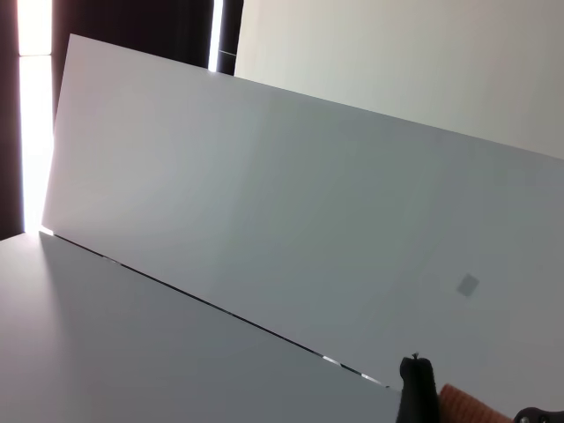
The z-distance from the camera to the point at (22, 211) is 244 cm.
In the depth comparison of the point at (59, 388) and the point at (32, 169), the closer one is the point at (59, 388).
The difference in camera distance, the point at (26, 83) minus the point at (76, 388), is 160 cm.
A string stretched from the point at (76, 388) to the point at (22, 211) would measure 200 cm.
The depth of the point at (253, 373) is 75 cm.
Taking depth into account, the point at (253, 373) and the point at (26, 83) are 197 cm apart.
